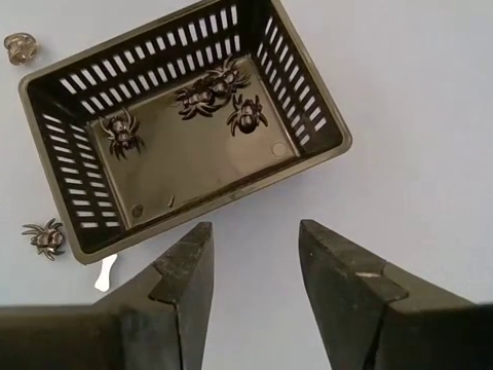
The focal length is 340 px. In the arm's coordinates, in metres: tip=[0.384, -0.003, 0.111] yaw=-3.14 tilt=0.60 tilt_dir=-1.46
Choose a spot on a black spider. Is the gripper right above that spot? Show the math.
Black spider: pixel (45, 235)
Going straight down, the gripper lands at: (251, 252)
Gap right in the image ≈ -0.138 m
Gap up in the image ≈ 0.011 m
Image right, in the arm's axes = (cos(yaw), sin(yaw)) = (cos(-3.14), sin(-3.14)) = (-1.000, -0.002)
Image up, in the arm's axes = (-sin(yaw), cos(yaw)) = (0.002, -1.000)
Move = gap right × image right + gap up × image up = -0.138 × (-1.000, -0.002) + 0.011 × (0.002, -1.000) = (0.138, -0.011) m
New position = tip + move = (0.384, -0.003) + (0.138, -0.011) = (0.522, -0.014) m
Length of the move = √(0.138² + (-0.011)²) = 0.138 m
Lined up (within 0.02 m)? 0.138 ≥ 0.02, so no
